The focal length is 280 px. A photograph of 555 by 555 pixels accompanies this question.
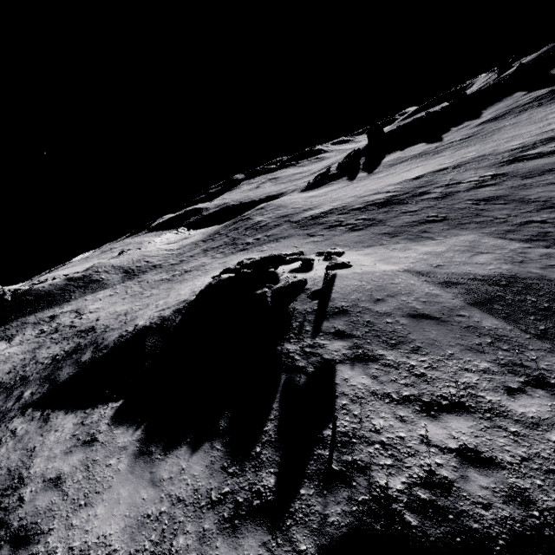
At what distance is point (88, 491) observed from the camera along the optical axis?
20.6 ft

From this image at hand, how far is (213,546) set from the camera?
4.49 metres

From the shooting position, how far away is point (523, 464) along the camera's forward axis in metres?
4.51

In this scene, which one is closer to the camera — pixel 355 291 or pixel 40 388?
pixel 355 291

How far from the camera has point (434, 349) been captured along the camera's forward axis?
7234 mm

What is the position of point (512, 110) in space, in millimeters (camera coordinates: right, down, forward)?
(27763, -19758, 32844)

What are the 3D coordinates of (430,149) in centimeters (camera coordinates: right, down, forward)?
(1868, -1561, 3388)

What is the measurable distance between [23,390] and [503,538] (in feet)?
58.6

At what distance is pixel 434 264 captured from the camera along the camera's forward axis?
10.2 meters

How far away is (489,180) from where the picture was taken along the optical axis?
618 inches

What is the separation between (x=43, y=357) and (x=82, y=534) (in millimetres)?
15519

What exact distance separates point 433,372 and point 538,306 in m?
3.82

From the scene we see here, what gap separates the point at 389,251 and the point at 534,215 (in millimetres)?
5605

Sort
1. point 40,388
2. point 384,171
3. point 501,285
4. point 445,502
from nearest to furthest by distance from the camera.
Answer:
point 445,502 → point 501,285 → point 40,388 → point 384,171

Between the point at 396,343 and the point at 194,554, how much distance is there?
6188 mm

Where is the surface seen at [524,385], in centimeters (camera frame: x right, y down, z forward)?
(521, 228, 586)

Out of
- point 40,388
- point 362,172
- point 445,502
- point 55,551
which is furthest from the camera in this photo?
point 362,172

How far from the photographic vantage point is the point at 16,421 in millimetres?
10352

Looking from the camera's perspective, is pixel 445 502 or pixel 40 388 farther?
pixel 40 388

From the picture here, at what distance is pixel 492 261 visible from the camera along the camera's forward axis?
31.2 feet

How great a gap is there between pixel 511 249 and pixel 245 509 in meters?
11.4

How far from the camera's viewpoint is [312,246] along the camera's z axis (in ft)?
53.8

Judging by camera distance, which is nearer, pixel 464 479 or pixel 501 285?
pixel 464 479
